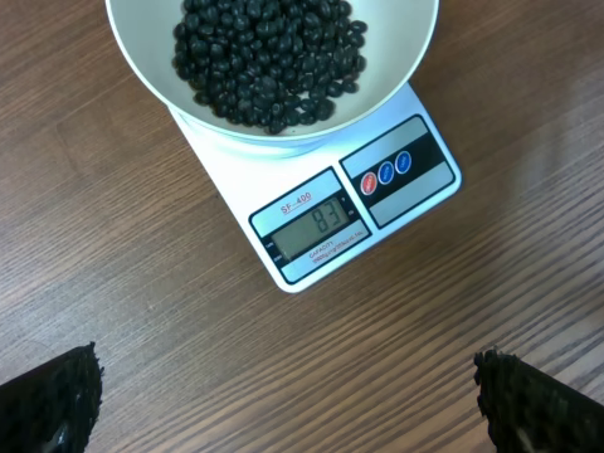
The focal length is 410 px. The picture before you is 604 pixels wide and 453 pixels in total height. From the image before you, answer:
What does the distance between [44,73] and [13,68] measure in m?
0.02

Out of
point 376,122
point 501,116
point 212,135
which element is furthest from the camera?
point 501,116

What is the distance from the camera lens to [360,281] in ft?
0.97

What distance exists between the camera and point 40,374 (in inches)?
3.00

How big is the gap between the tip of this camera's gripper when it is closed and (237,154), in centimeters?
20.0

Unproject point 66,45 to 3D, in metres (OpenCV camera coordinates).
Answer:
(-0.174, -0.133, 0.297)

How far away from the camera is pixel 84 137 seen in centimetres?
29.2

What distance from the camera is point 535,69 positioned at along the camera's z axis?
0.32 metres

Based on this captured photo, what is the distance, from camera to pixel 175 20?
254 mm

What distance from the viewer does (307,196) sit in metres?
0.28

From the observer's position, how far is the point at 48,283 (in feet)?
0.93

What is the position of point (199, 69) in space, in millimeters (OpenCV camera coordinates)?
(-64, -98, 254)

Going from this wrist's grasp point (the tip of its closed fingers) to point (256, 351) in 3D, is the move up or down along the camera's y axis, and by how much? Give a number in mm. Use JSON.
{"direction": "down", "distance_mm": 55}

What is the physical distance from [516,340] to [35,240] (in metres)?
0.35

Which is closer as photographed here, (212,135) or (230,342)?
(212,135)

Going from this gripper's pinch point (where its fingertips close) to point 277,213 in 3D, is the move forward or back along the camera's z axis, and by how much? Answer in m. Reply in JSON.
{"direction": "forward", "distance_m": 0.180}

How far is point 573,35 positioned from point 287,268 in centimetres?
29.2

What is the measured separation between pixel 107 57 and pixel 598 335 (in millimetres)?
421

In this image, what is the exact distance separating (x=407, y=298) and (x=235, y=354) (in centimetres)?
12.9

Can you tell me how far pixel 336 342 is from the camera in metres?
0.29

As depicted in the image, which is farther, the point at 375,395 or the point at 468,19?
the point at 468,19

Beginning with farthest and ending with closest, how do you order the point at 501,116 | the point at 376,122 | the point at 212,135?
the point at 501,116 > the point at 376,122 > the point at 212,135

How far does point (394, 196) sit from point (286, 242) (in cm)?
8.2

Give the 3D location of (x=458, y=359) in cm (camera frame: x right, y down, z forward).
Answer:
(11.4, 9.7, 29.7)

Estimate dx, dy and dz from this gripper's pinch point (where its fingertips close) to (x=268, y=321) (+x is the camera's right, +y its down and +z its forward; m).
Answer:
(-0.022, 0.034, 0.195)

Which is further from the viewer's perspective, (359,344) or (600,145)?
(600,145)

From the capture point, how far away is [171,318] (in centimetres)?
28.6
